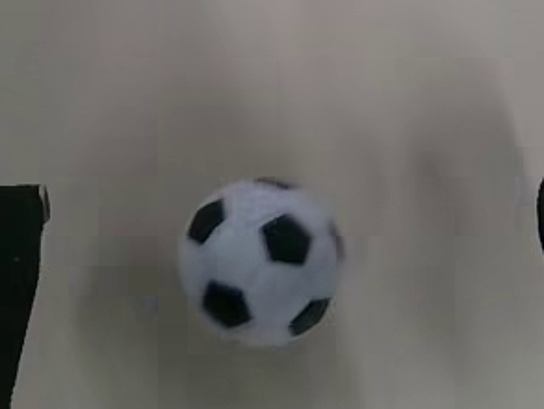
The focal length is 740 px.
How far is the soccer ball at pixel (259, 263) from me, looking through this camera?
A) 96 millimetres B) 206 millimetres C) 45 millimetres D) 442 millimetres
A
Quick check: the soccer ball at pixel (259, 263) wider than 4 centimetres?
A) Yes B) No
B
